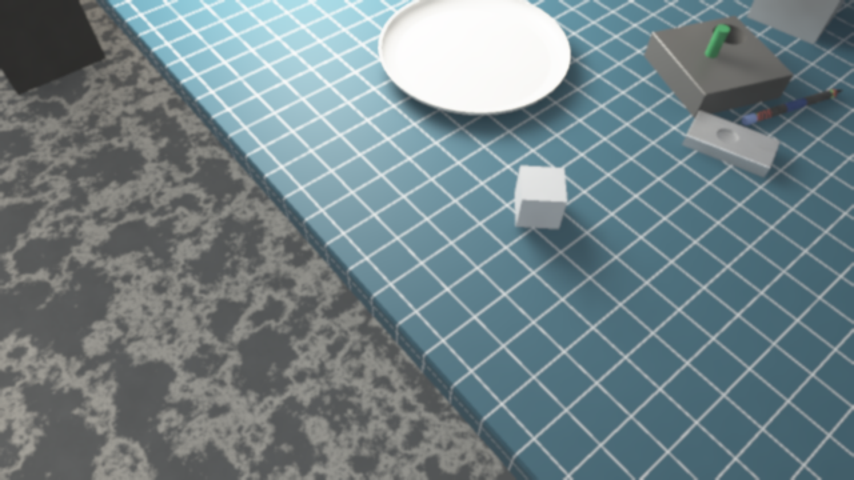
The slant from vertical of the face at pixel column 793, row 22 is 0 degrees.
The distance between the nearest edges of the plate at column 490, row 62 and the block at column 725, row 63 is 76mm.
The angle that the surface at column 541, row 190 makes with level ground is 0 degrees.
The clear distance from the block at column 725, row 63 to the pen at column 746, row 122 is 11mm.
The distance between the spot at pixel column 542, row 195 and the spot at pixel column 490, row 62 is 188mm.
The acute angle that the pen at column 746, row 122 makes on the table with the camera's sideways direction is 22 degrees.
